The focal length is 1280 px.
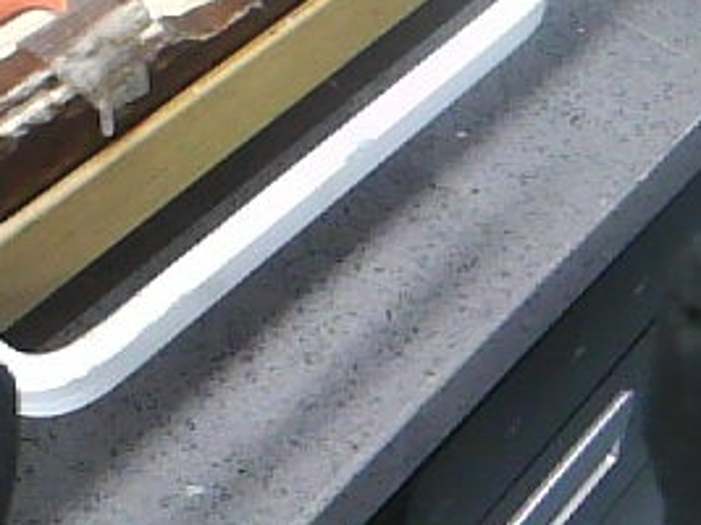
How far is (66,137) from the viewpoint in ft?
0.791

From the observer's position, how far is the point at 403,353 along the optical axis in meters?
0.407

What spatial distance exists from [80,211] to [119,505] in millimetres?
153

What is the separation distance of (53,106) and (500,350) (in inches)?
8.80

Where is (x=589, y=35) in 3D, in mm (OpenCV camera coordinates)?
(91, -85, 481)

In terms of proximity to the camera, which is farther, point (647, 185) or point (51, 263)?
point (647, 185)

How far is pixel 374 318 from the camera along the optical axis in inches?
16.32

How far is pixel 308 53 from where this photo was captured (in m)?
0.281

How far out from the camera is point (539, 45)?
47.9 cm

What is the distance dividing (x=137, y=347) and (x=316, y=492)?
0.152 m

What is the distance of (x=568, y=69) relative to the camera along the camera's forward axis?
0.471 metres

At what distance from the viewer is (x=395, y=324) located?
0.414 metres

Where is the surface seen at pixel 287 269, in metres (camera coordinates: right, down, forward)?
(-0.021, 0.002, 0.427)

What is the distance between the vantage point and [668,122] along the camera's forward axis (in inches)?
17.93

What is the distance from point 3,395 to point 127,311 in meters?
0.131

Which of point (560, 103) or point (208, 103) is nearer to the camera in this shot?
point (208, 103)

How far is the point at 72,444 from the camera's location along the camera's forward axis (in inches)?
15.60

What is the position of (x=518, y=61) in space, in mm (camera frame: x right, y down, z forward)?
(63, -74, 475)

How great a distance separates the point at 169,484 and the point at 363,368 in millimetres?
67

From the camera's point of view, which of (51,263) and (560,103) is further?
(560,103)

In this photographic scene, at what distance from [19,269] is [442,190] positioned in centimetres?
21.5
